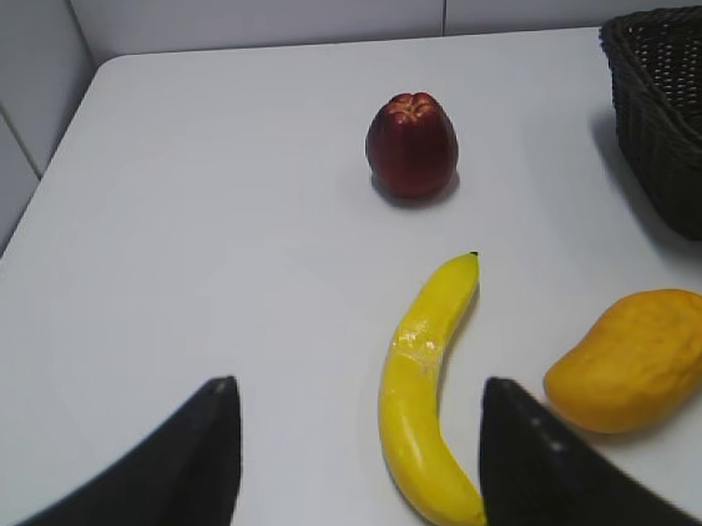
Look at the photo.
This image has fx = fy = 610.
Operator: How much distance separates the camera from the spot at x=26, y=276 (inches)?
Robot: 17.7 inches from the camera.
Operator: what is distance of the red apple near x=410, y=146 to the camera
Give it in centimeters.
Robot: The depth is 45.3 centimeters.
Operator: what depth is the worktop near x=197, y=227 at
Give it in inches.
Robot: 18.9 inches, roughly.
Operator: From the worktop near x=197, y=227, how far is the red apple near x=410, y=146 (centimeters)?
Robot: That's roughly 17.7 centimeters.
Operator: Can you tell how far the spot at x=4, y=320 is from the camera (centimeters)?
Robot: 42.2 centimeters from the camera.
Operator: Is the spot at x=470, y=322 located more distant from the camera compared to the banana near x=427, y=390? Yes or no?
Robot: Yes
